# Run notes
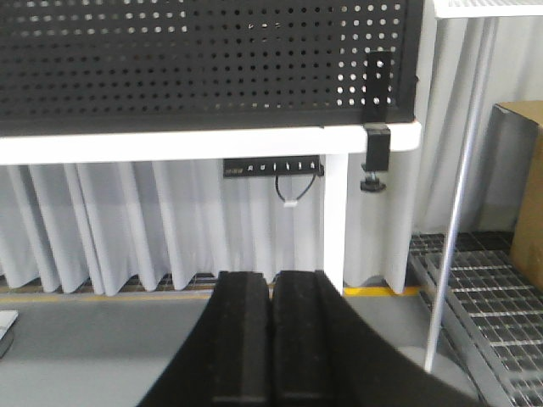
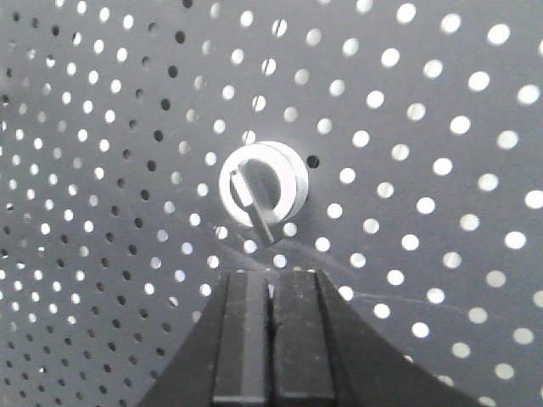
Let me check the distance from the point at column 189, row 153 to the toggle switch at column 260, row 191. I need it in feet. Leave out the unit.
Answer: 0.2
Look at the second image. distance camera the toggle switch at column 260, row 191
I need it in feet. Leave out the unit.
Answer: 0.6
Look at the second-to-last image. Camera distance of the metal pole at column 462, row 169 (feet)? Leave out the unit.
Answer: 2.9
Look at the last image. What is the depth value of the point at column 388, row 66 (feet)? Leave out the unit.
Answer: 0.6
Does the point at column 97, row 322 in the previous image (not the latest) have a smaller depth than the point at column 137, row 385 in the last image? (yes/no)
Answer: no
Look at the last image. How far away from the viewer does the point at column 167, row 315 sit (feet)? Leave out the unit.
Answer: 0.8
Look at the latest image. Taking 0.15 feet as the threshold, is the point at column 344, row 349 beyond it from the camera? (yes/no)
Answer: yes
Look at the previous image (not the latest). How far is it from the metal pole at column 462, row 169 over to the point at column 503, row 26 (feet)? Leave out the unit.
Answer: 2.2
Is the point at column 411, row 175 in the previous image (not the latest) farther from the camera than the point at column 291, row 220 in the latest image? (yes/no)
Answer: yes
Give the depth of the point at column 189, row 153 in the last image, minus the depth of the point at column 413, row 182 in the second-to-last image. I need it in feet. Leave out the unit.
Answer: -3.6
